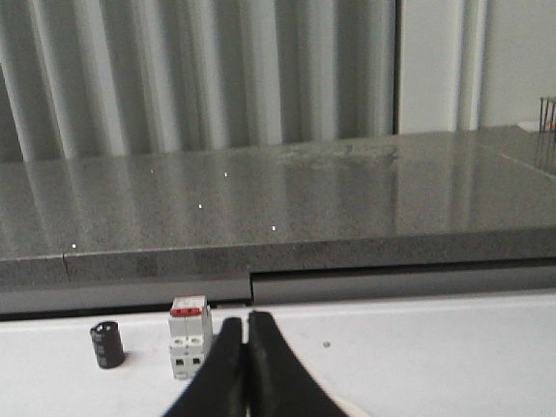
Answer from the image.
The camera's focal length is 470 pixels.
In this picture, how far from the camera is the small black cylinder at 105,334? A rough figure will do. Around 0.52 m.
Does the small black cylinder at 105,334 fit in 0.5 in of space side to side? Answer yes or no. No.
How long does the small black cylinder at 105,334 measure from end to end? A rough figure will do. I'd put the small black cylinder at 105,334 at 0.05 m.
